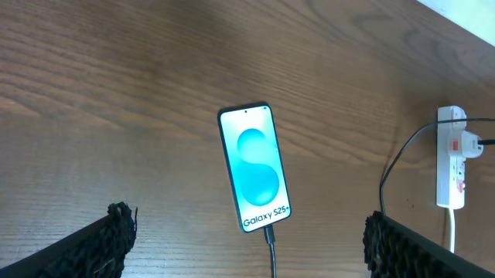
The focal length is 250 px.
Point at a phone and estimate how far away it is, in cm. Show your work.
Location: (246, 123)
Edge pixels: (242, 105), (266, 225)
Size in pixels = sqrt((266 - 242)**2 + (225 - 105)**2) = 122 px
True size ~ 15.9 cm
Distance from the camera = focal length * true size / size in pixels = 250 * 15.9 / 122 = 32.6 cm
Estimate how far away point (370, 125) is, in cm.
43.4
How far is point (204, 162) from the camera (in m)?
0.31
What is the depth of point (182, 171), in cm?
29.5
